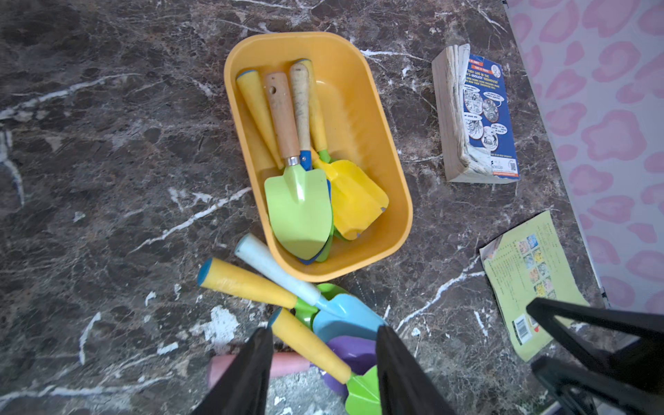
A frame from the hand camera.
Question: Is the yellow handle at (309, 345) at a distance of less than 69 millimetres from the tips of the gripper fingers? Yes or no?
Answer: No.

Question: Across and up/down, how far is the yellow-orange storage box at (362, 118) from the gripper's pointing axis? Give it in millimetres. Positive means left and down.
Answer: (-50, -47)

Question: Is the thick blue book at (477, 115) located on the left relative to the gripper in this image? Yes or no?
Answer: No.

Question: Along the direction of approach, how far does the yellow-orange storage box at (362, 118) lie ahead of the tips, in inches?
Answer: 10.1

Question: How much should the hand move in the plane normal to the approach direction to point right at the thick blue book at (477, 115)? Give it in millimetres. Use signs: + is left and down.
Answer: (-244, -43)

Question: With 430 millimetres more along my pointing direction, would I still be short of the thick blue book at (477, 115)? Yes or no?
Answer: No.

